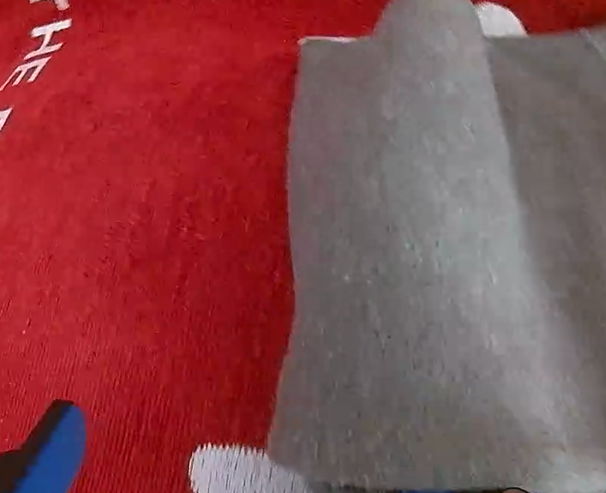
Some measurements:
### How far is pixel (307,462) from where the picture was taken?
10 cm.

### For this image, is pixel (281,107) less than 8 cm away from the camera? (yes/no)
No.

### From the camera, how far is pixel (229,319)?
14 cm.

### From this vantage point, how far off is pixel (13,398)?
13 cm.

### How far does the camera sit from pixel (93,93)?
19 cm.

